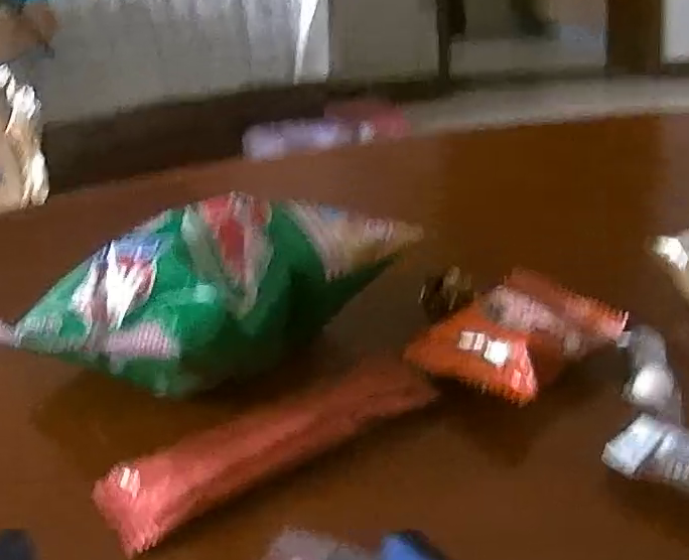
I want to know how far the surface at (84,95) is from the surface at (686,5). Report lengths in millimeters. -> 2535
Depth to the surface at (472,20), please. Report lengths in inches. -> 158.9
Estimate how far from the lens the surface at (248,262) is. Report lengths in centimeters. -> 23.3
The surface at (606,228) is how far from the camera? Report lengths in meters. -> 0.382
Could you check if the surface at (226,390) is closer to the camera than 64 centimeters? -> yes
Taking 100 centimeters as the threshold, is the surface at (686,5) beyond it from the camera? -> yes
